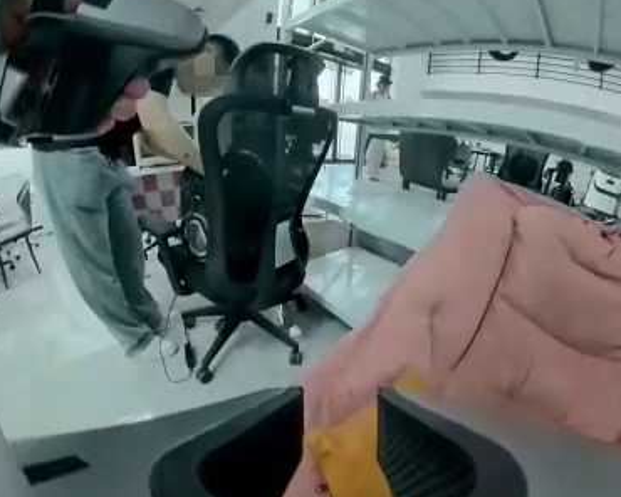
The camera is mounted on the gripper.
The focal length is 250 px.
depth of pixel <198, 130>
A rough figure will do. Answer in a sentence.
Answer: It's about 57 centimetres away.
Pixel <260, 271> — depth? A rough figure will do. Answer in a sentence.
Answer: I'd say 84 centimetres.
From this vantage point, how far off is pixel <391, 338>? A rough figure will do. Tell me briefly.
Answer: Around 36 centimetres.
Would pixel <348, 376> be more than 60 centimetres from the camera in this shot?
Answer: no
